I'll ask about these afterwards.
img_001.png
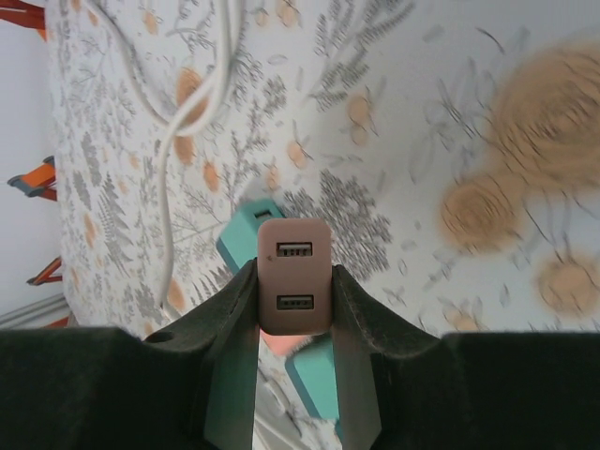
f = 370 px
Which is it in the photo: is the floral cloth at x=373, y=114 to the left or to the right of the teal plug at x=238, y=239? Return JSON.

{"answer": "right"}

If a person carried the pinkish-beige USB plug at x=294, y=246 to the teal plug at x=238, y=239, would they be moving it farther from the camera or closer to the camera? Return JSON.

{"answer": "farther"}

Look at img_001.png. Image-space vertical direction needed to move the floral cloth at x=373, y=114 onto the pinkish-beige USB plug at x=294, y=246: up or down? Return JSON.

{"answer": "down"}

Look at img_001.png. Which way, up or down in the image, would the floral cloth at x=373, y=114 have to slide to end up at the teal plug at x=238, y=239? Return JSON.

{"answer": "down"}

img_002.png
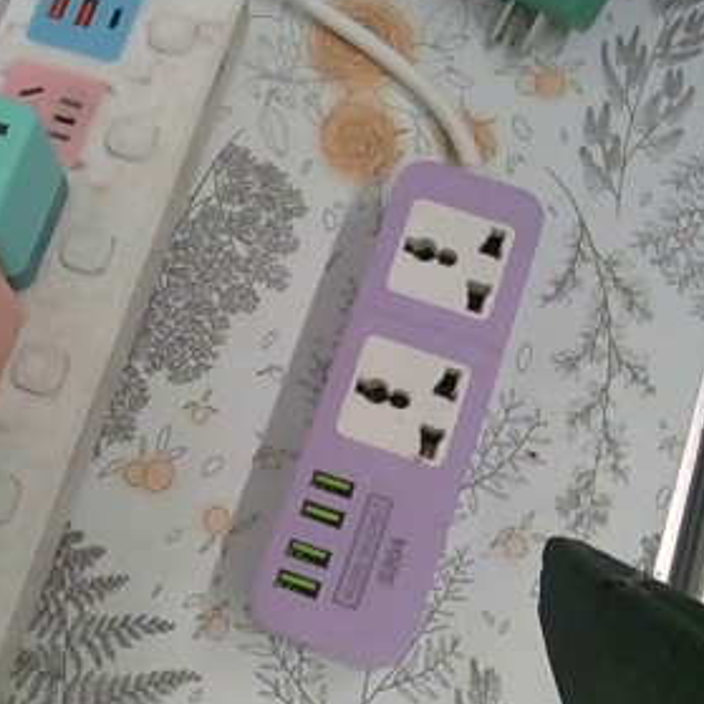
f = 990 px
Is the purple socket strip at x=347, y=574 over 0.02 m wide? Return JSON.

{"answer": true}

